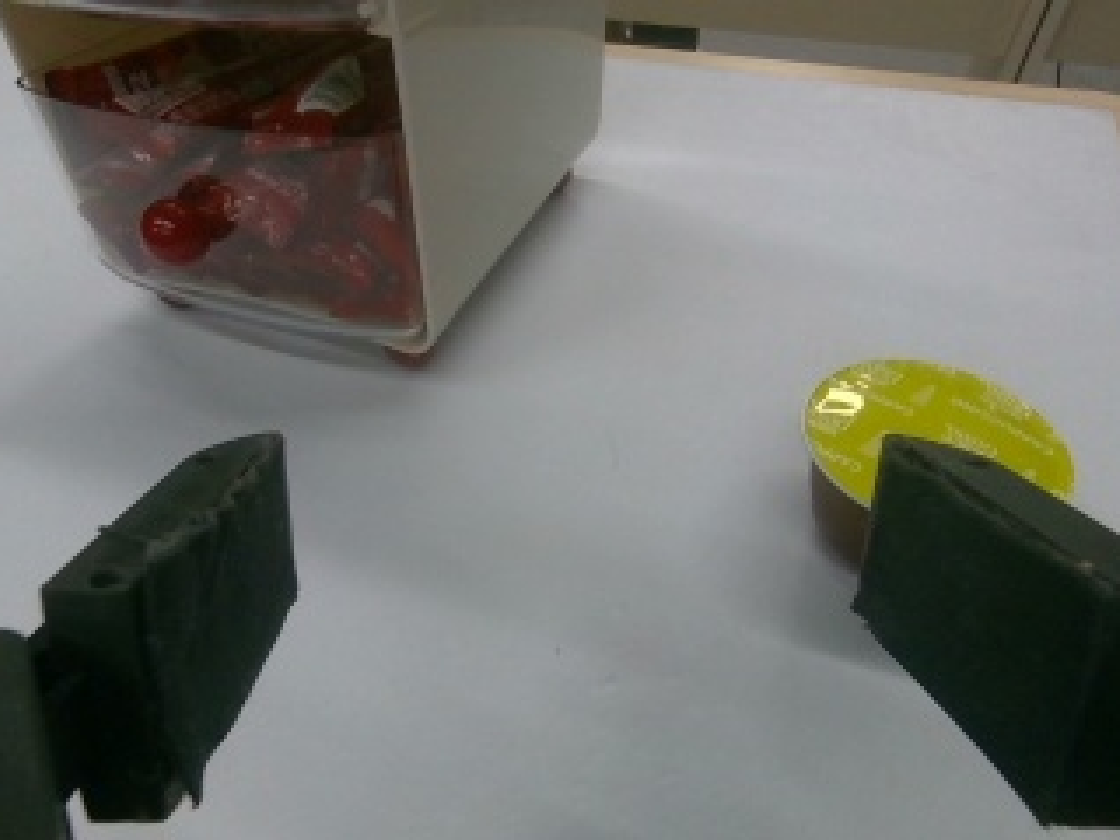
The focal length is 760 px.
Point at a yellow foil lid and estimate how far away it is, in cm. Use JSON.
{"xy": [925, 400], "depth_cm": 16.8}
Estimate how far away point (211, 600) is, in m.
0.07
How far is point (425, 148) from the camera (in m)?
0.18
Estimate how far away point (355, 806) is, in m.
0.15
